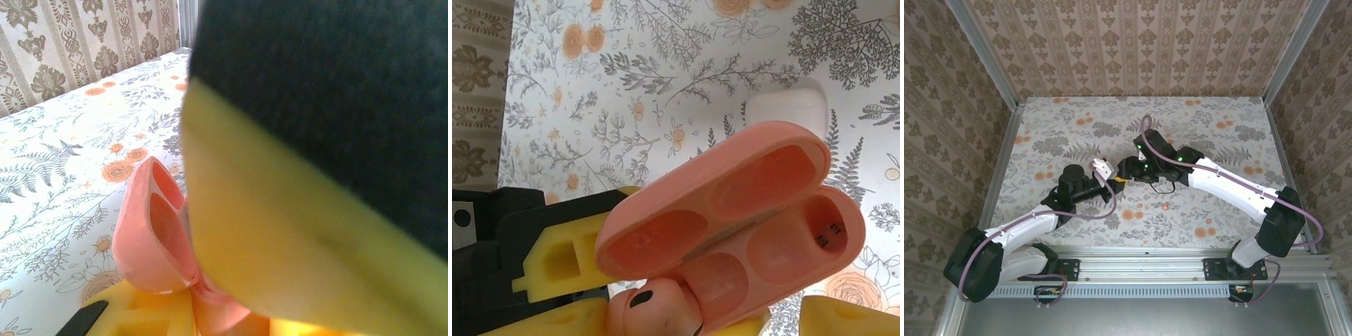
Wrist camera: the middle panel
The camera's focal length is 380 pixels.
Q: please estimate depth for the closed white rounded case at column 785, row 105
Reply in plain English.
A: In this image, the depth of the closed white rounded case at column 785, row 105 is roughly 26.1cm.
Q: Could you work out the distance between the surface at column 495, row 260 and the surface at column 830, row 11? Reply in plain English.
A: The surface at column 495, row 260 and the surface at column 830, row 11 sit about 25.3cm from each other.
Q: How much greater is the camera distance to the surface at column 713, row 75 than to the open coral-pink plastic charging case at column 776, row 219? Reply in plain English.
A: The camera's distance to the surface at column 713, row 75 is greater than its distance to the open coral-pink plastic charging case at column 776, row 219 by 23.2cm.
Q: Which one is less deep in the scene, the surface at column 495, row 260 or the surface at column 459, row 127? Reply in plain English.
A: Comparing the surface at column 495, row 260 with the surface at column 459, row 127, the nearer to the camera is the surface at column 495, row 260.
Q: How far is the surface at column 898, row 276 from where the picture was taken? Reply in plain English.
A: The range from the camera to the surface at column 898, row 276 is 23.2cm.
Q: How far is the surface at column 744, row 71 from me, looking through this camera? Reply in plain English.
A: The depth of the surface at column 744, row 71 is 30.1cm.
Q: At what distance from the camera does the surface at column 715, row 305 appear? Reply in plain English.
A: From where the picture was taken, the surface at column 715, row 305 is about 8.9cm away.
